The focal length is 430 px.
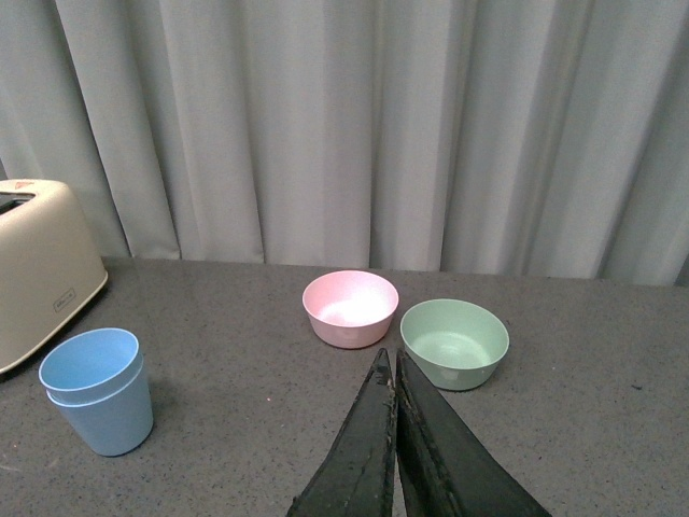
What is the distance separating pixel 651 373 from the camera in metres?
0.49

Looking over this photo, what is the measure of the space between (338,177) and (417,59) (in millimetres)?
182

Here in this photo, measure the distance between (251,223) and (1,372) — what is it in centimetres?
35.8

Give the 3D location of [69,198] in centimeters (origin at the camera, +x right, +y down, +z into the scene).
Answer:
(-35.5, -8.4, 54.7)

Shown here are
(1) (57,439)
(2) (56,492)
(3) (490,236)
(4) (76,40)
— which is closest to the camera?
(2) (56,492)

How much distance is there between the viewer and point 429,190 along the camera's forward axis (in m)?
0.62

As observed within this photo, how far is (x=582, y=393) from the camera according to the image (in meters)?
0.46

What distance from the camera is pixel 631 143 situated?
56.3 centimetres

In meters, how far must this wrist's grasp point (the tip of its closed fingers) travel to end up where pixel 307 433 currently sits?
0.35

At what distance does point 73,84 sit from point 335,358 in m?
0.50

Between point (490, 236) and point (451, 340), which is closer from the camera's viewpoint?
point (451, 340)

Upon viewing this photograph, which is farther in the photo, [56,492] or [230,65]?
[230,65]

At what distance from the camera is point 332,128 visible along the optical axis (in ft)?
1.87

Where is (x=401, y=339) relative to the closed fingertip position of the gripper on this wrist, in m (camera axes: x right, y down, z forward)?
(0.061, 0.072, 0.431)

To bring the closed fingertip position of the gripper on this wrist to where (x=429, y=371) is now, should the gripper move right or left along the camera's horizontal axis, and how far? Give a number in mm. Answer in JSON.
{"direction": "right", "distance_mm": 80}

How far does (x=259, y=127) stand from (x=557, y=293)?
0.49m

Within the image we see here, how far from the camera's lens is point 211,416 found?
43.4cm

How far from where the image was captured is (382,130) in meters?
0.61

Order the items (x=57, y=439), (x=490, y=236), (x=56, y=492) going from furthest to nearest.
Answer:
(x=490, y=236) > (x=57, y=439) > (x=56, y=492)

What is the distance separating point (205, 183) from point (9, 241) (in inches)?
9.65

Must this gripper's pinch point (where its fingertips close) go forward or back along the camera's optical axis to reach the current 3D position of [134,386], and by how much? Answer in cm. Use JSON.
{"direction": "forward", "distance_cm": 26.5}

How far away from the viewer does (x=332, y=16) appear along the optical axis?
0.50 meters

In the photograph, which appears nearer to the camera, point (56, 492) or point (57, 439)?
point (56, 492)

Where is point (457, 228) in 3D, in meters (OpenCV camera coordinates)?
(0.177, -0.055, 0.680)

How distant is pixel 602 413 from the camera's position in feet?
1.43

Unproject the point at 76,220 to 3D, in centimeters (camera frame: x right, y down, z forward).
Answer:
(-35.2, -5.7, 55.9)

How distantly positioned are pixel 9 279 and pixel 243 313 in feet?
0.87
